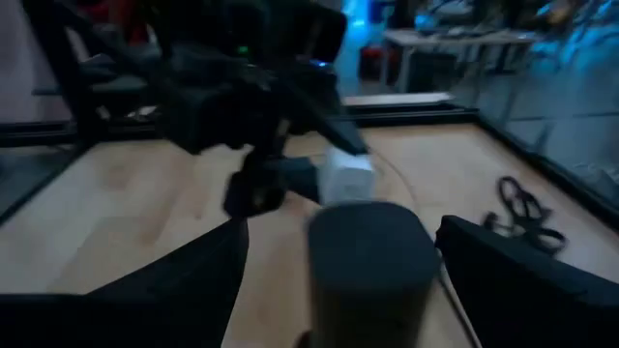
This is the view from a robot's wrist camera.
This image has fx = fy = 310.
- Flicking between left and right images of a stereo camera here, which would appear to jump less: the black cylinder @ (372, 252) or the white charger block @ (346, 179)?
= the white charger block
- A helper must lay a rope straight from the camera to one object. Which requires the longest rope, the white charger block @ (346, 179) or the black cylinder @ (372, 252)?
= the white charger block
